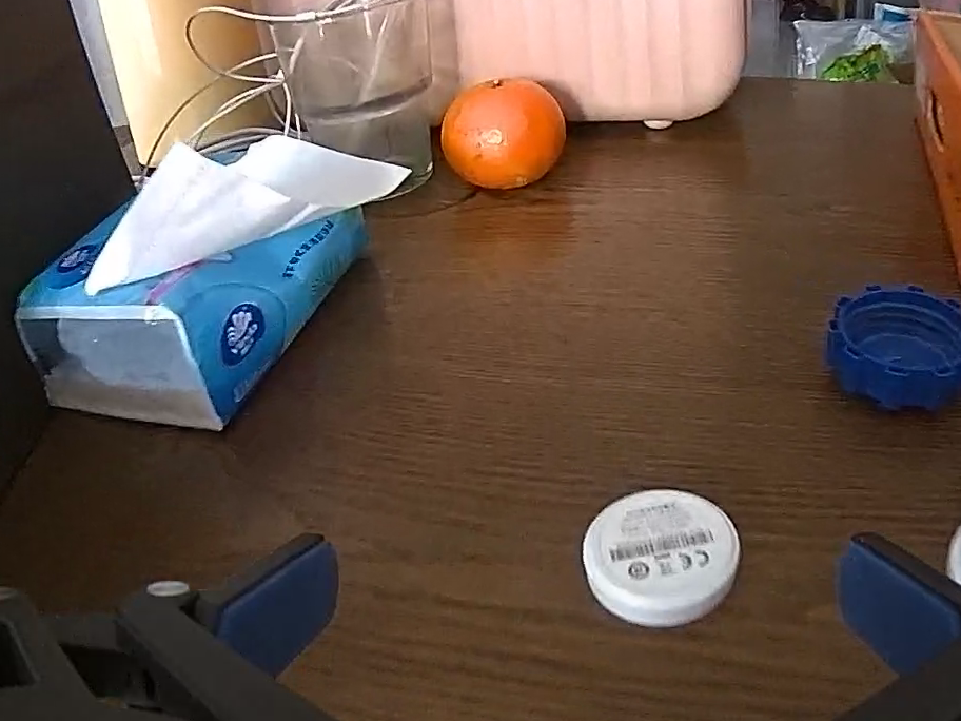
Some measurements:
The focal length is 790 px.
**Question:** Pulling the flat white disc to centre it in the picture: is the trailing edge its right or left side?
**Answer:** right

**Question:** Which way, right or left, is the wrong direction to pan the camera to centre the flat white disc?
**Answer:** left

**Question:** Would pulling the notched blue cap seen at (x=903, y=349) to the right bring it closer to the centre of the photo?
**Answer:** no

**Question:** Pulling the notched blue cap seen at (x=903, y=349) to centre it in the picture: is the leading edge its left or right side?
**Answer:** left

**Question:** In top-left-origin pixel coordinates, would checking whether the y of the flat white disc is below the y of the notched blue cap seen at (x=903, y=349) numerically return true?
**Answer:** no

